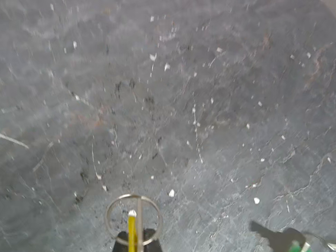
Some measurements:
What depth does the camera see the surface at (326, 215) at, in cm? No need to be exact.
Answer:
34 centimeters
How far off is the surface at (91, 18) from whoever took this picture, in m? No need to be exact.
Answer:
0.32 meters
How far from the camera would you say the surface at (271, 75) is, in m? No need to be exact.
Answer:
0.42 meters
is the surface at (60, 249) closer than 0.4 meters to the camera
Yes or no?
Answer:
yes
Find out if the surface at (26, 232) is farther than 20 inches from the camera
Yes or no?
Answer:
no
